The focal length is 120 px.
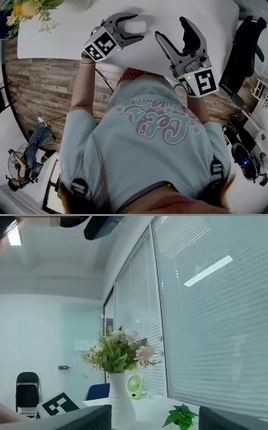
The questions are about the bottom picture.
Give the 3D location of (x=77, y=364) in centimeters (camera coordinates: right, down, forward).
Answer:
(-108.3, 74.5, 219.7)

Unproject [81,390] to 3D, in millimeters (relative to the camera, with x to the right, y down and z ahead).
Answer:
(-1023, 1227, 2062)

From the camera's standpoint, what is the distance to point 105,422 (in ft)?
0.232

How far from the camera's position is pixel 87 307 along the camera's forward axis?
2.629m

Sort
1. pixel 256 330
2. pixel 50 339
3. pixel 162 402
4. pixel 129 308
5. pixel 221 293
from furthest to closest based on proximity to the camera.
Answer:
pixel 50 339 → pixel 129 308 → pixel 162 402 → pixel 221 293 → pixel 256 330

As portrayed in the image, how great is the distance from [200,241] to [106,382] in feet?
8.266

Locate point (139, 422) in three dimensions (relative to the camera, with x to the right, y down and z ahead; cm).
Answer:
(0.9, 36.4, 36.6)

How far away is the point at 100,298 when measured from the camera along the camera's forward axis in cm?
280.4

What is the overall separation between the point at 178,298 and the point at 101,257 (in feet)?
8.859

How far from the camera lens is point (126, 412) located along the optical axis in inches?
12.56

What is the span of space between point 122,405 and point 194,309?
1.715ft

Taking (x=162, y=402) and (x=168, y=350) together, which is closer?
(x=162, y=402)

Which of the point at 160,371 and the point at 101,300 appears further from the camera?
the point at 101,300

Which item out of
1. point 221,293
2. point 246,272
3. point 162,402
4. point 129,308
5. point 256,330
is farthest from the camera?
point 129,308

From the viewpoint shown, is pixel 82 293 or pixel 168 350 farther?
pixel 82 293

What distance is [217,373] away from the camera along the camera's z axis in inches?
15.90

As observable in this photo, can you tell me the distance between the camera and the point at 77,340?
7.668 ft

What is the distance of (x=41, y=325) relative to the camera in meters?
2.157

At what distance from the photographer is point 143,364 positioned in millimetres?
343

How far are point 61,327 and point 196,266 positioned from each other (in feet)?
8.053

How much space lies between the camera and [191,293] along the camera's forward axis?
1.947 feet

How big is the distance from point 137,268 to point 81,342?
175.8 centimetres

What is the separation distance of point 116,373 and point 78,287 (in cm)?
276.4
